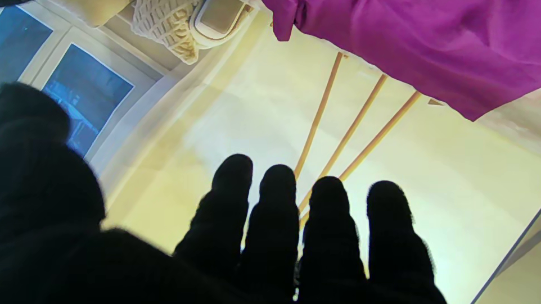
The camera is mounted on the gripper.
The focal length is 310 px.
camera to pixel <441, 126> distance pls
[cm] 53.2 centimeters.
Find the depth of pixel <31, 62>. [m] 0.751 meters.
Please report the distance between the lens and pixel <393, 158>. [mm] 561 millimeters.
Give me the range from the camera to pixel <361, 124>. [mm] 590 millimeters.
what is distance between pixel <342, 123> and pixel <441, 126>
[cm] 16.5 centimeters.
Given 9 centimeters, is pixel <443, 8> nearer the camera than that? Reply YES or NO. NO.
